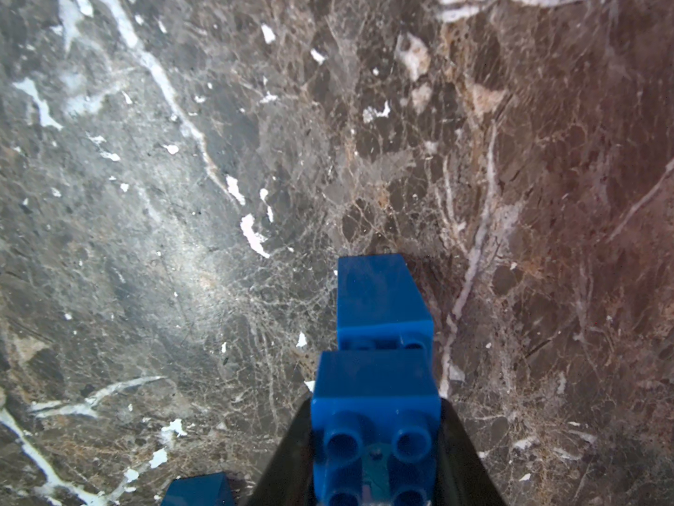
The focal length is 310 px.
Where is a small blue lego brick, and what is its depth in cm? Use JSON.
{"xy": [385, 318], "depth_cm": 10.1}
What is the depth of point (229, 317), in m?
0.16
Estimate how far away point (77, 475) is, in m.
0.18
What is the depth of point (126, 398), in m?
0.17
